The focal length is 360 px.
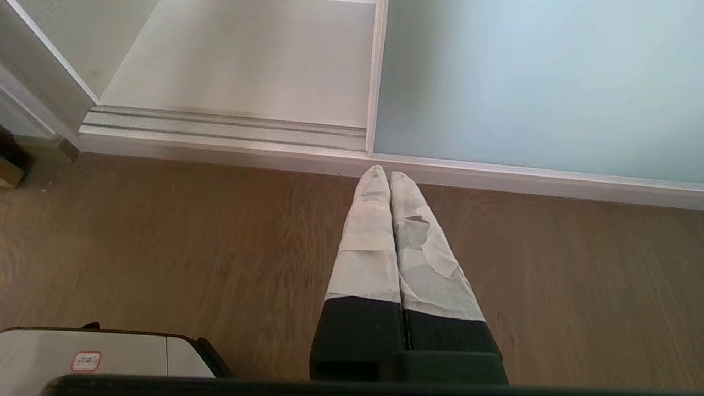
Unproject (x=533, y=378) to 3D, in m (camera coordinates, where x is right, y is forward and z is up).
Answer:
(0.354, 0.689, -0.350)

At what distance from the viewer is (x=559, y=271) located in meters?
0.81

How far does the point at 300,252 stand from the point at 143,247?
0.35 meters

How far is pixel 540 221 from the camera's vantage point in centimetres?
86.9

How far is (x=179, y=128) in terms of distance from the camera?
854 mm

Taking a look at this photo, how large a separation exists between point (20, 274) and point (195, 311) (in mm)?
390

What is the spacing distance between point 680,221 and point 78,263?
1429mm

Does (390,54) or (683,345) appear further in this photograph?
(683,345)

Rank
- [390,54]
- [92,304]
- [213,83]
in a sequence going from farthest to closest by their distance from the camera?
[213,83] > [92,304] > [390,54]

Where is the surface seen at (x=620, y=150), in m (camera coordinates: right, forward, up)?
(0.573, 0.750, 0.107)

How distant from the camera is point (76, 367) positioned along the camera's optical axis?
43.8 centimetres

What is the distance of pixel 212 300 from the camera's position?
74.0 centimetres

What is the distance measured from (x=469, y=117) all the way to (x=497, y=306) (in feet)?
1.34

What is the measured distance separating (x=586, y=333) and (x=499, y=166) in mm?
400

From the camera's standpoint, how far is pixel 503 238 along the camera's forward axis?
2.768 ft

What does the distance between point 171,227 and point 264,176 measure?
0.24m

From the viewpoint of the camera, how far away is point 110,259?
772 mm

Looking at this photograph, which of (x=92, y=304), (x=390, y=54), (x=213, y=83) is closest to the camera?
(x=390, y=54)

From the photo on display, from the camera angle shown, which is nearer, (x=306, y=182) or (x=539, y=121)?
(x=539, y=121)

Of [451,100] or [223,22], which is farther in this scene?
[223,22]

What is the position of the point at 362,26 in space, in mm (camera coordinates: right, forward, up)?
(26, 1041, 514)

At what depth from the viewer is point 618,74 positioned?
56.8cm

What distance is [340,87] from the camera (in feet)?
3.03
